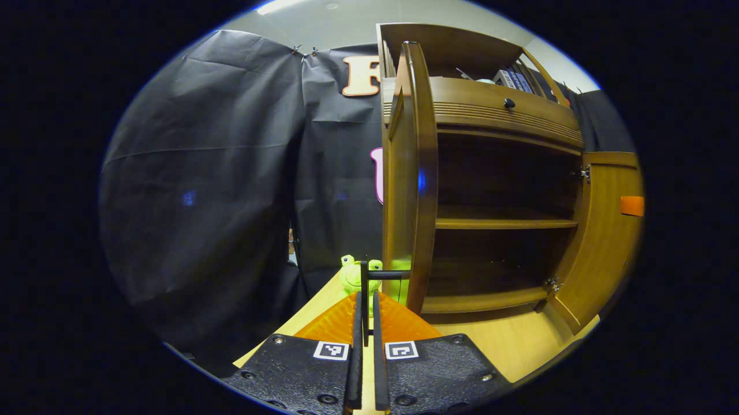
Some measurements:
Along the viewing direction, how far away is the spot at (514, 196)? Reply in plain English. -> Measured from the camera, the spot at (514, 196) is 53.0 centimetres away.
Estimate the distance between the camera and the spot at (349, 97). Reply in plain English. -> The spot at (349, 97) has a depth from the camera of 68.5 centimetres.
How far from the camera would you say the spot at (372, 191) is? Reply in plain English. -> In this image, the depth of the spot at (372, 191) is roughly 72.4 centimetres.
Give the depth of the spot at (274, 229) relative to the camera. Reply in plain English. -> Looking through the camera, the spot at (274, 229) is about 57.4 centimetres away.
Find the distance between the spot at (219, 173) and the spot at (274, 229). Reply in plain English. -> Between the spot at (219, 173) and the spot at (274, 229), the distance is 28.8 centimetres.
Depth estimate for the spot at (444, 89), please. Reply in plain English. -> Measured from the camera, the spot at (444, 89) is 27.7 centimetres away.
